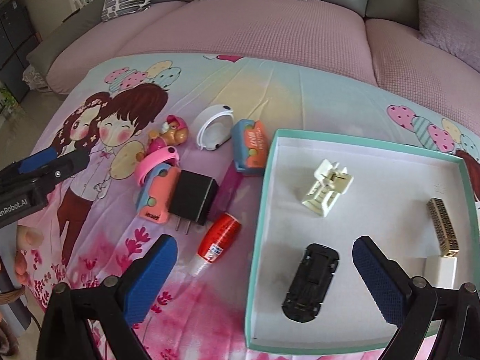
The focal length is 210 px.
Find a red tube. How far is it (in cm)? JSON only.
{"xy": [221, 233], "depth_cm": 20.0}
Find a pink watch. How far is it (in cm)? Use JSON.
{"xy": [166, 154], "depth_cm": 21.9}
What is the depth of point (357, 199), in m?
0.224
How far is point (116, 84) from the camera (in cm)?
34.3
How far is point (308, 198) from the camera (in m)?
0.208
